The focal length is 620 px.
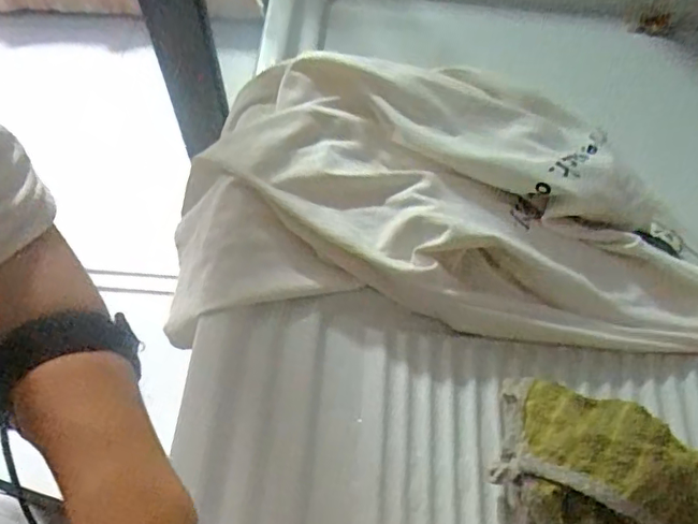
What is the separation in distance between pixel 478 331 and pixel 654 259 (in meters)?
0.132

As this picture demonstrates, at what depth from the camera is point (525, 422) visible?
1.183ft

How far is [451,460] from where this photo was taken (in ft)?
1.233

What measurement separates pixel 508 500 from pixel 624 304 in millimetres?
158

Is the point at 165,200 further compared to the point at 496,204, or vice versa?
the point at 165,200

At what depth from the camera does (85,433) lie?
249mm

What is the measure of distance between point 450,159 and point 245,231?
0.156 meters

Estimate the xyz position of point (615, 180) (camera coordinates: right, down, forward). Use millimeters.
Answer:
(181, -55, 427)

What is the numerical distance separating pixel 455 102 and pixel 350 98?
0.260 ft

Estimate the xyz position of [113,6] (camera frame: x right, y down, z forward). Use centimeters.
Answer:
(-70.3, -75.8, 190.4)

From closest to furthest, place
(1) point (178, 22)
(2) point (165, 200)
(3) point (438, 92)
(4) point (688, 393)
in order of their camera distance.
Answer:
1. (4) point (688, 393)
2. (3) point (438, 92)
3. (1) point (178, 22)
4. (2) point (165, 200)

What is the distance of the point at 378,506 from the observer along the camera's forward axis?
364 millimetres

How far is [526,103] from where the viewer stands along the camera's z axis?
46.8 cm

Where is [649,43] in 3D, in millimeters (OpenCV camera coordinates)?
(306, -222, 650)

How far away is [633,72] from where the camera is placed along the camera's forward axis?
0.693 meters

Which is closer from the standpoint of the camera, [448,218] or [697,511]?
[697,511]

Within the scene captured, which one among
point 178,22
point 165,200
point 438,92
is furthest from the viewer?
point 165,200

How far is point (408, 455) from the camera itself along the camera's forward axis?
1.242ft

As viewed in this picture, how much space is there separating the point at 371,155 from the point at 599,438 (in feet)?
0.831

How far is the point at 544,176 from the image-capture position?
43.0 centimetres

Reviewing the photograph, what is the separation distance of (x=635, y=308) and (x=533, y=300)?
0.235 ft

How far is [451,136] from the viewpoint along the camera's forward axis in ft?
1.523
